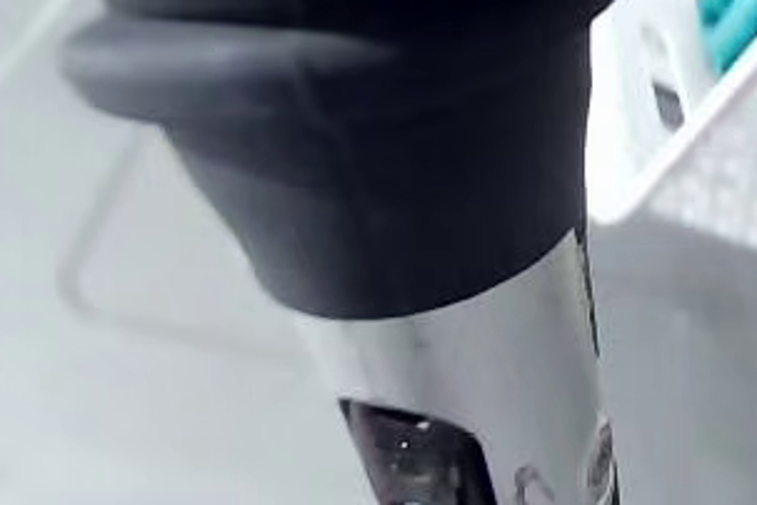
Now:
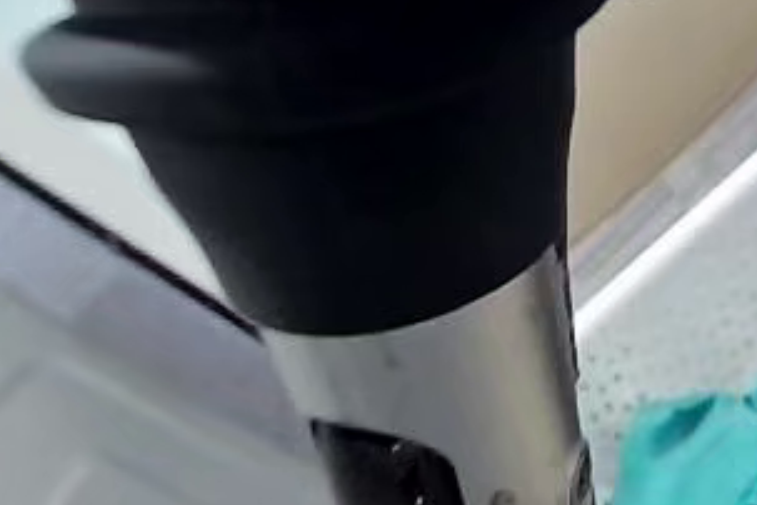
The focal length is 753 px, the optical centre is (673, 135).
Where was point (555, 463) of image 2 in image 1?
on the gripper
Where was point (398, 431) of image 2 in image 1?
on the gripper
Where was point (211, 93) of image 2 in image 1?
on the gripper
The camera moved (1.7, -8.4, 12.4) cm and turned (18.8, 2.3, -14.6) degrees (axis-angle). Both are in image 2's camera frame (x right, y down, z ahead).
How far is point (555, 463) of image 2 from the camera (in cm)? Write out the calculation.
Same point in image 1: it moves with the camera, so can't triangulate
Depth ≈ 8.1 cm
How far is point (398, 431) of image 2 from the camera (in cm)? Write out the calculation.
Same point in image 1: it moves with the camera, so can't triangulate
Depth ≈ 6.7 cm
